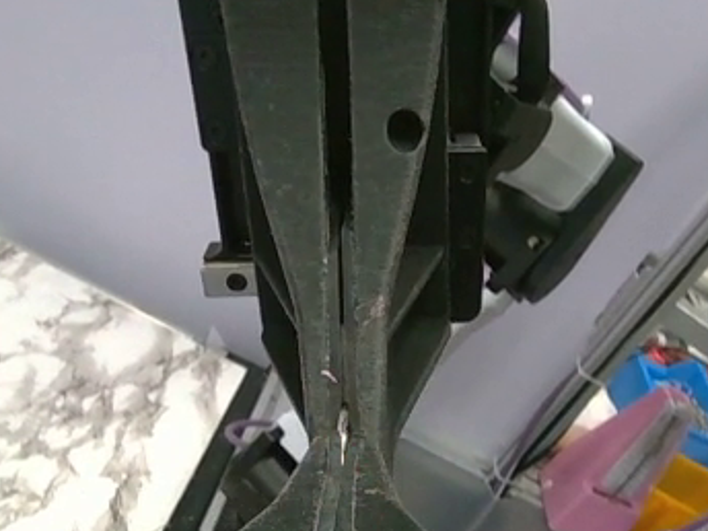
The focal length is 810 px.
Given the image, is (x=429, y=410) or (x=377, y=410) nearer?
(x=377, y=410)

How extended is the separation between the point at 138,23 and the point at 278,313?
0.655m

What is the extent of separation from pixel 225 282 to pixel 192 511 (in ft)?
1.702

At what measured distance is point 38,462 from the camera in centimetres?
66.3

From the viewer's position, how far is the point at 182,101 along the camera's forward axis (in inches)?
32.45

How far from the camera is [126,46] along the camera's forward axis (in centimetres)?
81.0

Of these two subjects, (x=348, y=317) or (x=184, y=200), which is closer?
(x=348, y=317)

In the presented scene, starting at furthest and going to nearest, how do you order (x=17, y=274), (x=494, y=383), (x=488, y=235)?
(x=494, y=383) → (x=17, y=274) → (x=488, y=235)

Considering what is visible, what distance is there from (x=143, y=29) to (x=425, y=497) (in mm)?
550

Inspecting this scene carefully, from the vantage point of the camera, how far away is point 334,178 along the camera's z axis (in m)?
0.182

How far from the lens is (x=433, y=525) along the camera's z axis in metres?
0.822

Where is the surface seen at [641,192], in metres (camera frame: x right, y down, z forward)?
(0.275, -0.069, 0.773)

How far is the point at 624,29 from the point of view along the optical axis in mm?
717

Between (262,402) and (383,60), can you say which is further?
(262,402)

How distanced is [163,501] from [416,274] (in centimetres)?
56.3

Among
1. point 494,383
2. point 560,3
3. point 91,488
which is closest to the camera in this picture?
point 91,488

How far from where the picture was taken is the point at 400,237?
6.76 inches

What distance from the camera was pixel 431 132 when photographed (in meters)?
0.195

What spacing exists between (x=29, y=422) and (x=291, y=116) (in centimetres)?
60.2

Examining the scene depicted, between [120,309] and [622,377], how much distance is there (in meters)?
0.671

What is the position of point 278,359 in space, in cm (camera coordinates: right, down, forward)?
(-2.0, 2.5, 21.1)

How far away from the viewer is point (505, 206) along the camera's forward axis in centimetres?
56.2

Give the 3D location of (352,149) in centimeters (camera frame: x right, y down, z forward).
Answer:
(0.0, -2.5, 17.9)
